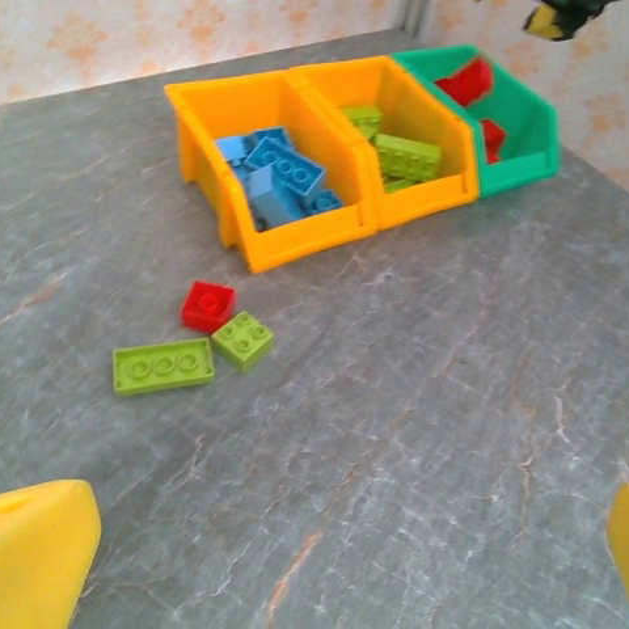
> If this photo were rotated 90 degrees counterclockwise, would the blue brick seen at <298, 173> end up above or below the green brick seen at <171, 366>?
Above.
> Drawing a vertical divider line midway between the red lego seen at <209, 308> and the green lego seen at <412, 160>, which side of it is the red lego seen at <209, 308> on, left or right?
Left.
> Sweeping across the picture rightward, which of the red lego seen at <209, 308> or the green lego seen at <412, 160> gets touched last?
The green lego.
